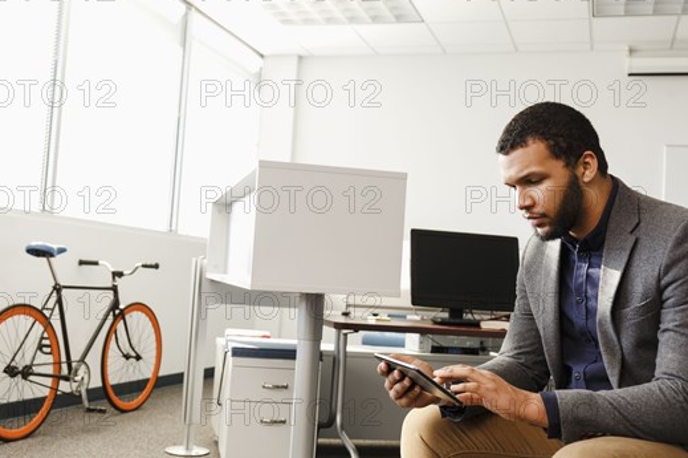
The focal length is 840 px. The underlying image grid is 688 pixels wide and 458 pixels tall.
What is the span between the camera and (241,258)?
2.61m

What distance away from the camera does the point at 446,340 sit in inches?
133

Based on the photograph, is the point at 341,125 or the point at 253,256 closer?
the point at 253,256

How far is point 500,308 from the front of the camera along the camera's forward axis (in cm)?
320

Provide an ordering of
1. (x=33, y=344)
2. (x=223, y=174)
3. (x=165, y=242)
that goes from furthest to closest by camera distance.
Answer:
(x=223, y=174), (x=165, y=242), (x=33, y=344)

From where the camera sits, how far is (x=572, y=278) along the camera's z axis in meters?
1.55

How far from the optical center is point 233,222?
10.5ft

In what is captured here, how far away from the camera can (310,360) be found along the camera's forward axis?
2213mm

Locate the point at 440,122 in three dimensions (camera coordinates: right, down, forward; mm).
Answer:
(752, -825, 6536)

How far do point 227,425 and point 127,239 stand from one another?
2.03 meters

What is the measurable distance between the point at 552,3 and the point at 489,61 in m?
1.20

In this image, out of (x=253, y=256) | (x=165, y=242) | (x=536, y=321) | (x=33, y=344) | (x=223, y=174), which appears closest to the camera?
(x=536, y=321)

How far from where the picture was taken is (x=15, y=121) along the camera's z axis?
4080 millimetres

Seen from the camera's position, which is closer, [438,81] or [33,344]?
[33,344]

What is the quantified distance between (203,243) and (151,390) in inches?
51.0

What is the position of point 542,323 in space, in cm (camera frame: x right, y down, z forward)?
(37, 18, 157)

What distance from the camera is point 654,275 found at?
4.44ft

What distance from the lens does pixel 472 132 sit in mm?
6457

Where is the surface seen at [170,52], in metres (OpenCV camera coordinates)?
(-1.14, -1.16, 5.50)

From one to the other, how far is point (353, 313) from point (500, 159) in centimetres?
180

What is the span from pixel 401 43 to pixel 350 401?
3531 mm

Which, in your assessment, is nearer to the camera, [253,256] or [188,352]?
[253,256]

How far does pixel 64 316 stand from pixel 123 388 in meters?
1.00
